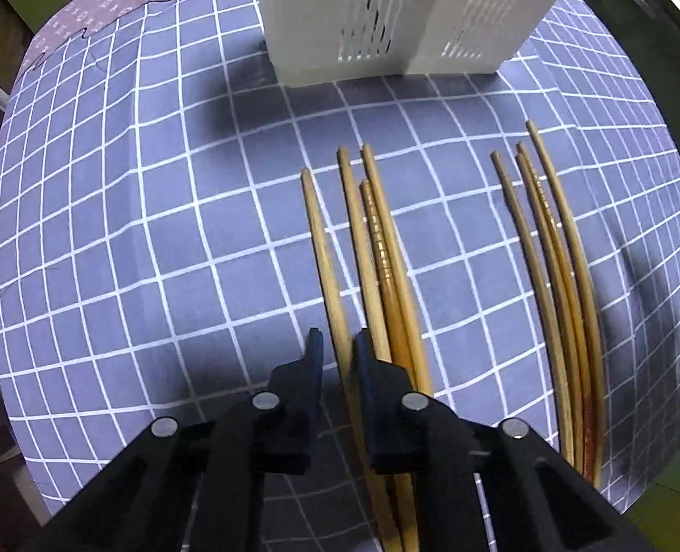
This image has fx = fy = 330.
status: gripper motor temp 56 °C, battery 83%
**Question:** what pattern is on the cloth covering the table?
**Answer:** White grid lines on blue-grey

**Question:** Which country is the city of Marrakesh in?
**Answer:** Morocco

**Question:** From where the camera stands, is point (314, 4) or the table located at (130, 231) closer?
**Answer:** Point (314, 4)

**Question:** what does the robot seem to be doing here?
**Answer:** Picking up or sorting chopsticks

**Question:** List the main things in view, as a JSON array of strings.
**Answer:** ["chopsticks", "white plastic basket", "tablecloth", "black gripper"]

**Question:** I'd like the distance from the camera to point (132, 272). I need it in meters. Roughly is fine.
**Answer:** 0.12 m

**Question:** please estimate depth for point (553, 439)
I need it in meters. Roughly is fine.
**Answer:** 0.13 m

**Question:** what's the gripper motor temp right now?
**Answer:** The gripper motor temperature is 56 °C.

